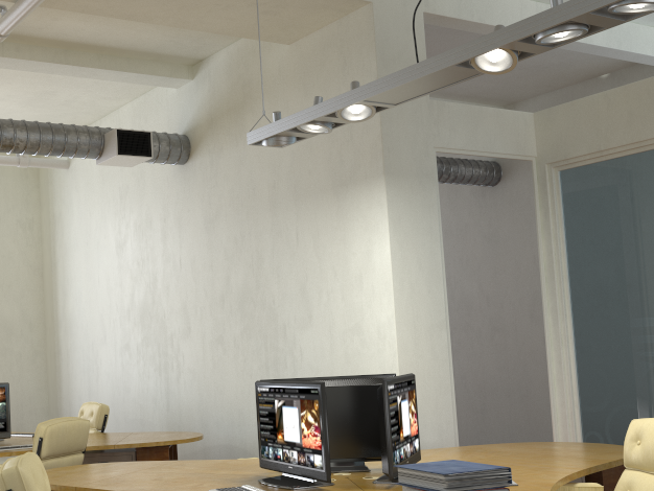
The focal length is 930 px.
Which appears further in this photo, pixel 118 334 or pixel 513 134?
pixel 118 334

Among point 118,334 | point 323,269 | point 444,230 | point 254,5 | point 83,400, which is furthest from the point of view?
point 444,230

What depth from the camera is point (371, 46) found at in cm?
748

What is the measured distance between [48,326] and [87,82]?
164 inches

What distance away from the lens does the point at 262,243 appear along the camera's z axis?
28.0 ft

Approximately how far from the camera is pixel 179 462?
244 inches

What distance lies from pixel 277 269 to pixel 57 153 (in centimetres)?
242

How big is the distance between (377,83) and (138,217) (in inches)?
219

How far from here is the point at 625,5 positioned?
4.36 m

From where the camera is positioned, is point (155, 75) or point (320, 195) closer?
point (320, 195)

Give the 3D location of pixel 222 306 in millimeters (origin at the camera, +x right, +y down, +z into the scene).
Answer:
(-1028, 598, 9047)

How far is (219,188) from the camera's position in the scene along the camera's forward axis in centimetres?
912

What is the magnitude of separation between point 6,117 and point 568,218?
6.46 metres

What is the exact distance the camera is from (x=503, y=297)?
12.5m

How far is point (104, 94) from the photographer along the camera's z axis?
10.2m

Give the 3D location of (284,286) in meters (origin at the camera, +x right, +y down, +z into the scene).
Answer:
(-0.38, 0.37, 8.28)

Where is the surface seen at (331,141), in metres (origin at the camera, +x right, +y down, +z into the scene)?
(0.02, -0.86, 7.82)

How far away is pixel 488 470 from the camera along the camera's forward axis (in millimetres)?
3693

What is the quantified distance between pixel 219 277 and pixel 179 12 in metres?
2.83

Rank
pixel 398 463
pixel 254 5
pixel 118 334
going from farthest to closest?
pixel 118 334 > pixel 254 5 > pixel 398 463

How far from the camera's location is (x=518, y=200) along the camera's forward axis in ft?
40.5

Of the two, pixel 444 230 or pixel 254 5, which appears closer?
pixel 254 5

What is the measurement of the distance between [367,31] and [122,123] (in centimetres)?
421
